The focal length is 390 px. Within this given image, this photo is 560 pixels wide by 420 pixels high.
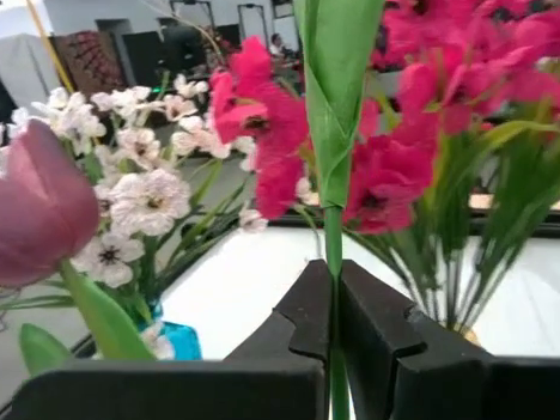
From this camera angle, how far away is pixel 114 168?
10.41 inches

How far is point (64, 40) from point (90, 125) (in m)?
5.176

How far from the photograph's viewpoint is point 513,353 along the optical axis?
39.9 cm

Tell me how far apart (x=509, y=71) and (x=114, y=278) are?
0.237m

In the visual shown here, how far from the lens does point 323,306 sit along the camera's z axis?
0.246 ft

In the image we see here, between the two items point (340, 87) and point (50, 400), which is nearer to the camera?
point (50, 400)

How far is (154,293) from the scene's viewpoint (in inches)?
12.96

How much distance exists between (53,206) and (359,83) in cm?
9.6

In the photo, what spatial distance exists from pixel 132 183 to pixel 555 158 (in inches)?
8.71

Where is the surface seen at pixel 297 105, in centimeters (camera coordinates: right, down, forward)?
(0.7, -4.0, 14.8)

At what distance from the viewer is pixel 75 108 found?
29.3 centimetres

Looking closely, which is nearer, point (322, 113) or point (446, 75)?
point (322, 113)

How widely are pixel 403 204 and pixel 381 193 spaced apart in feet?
0.036

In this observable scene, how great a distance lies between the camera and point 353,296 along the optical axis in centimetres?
8.0

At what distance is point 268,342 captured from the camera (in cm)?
6.2

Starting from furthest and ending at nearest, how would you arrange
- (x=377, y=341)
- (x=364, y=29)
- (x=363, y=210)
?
(x=363, y=210), (x=364, y=29), (x=377, y=341)

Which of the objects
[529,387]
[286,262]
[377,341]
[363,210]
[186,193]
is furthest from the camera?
[286,262]

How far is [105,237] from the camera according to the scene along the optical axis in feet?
0.783

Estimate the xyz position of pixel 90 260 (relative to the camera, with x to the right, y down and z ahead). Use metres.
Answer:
(-0.115, 0.031, 0.239)

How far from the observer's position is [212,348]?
0.484 meters

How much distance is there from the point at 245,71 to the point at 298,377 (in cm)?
16.9

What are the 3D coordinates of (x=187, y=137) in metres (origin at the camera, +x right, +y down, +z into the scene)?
(-0.057, -0.045, 0.242)

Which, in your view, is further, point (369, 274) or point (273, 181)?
point (273, 181)
